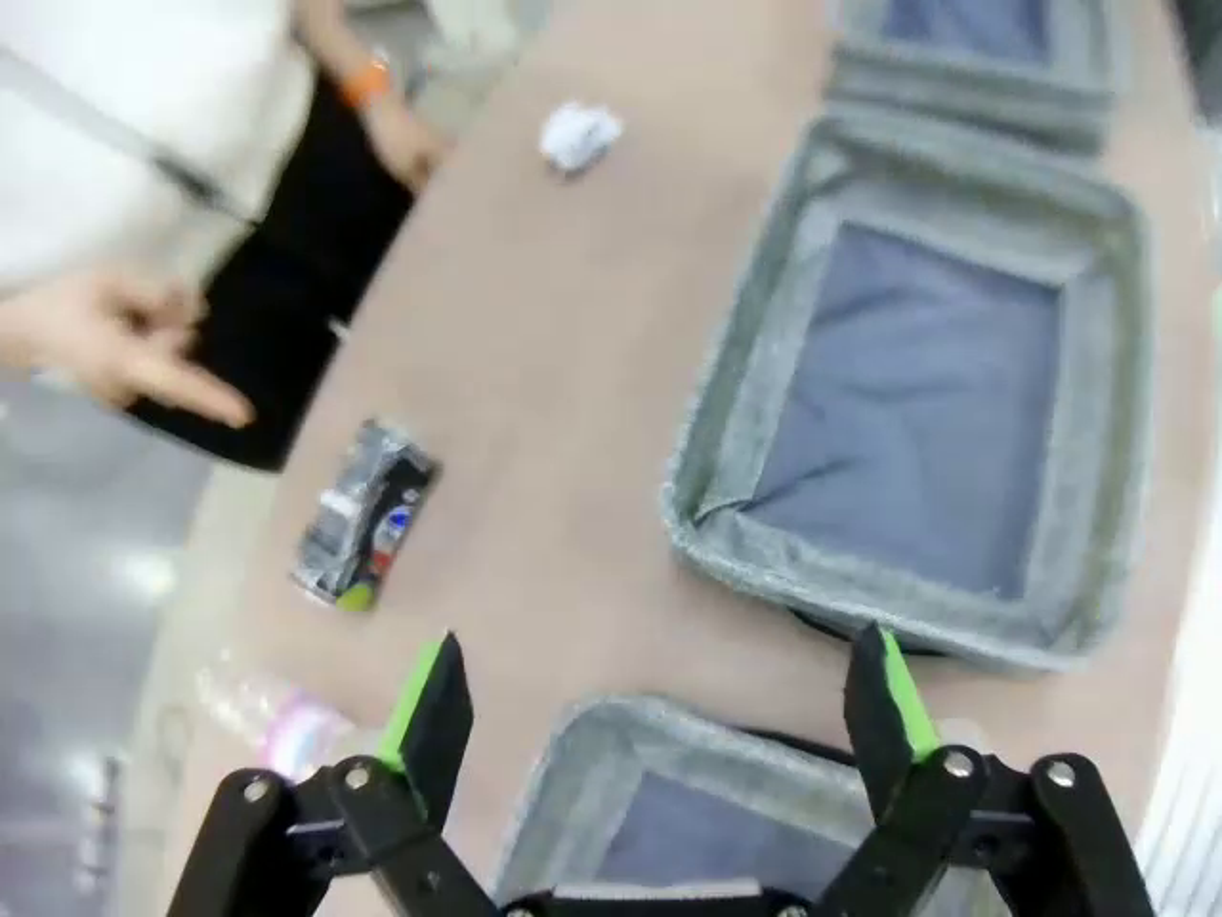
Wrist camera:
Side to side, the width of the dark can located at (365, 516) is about 5.8 cm.
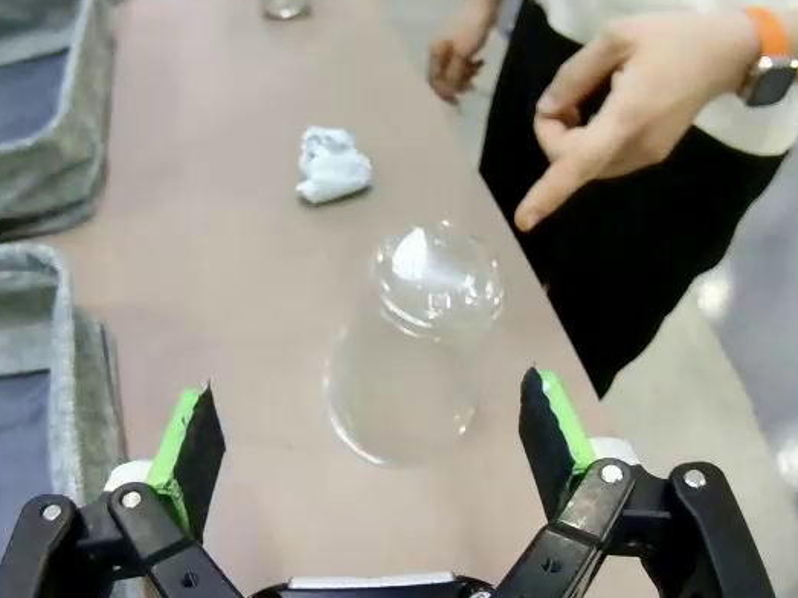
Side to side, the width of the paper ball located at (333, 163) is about 4.9 cm.
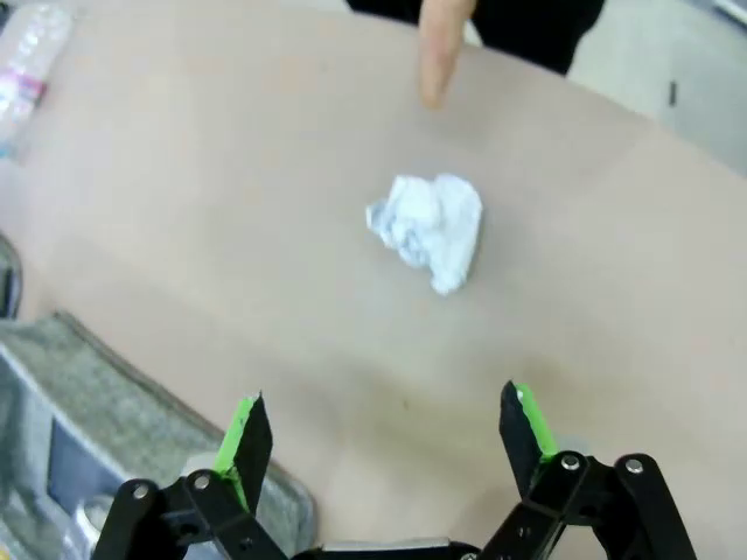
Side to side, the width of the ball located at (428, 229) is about 5.3 cm.
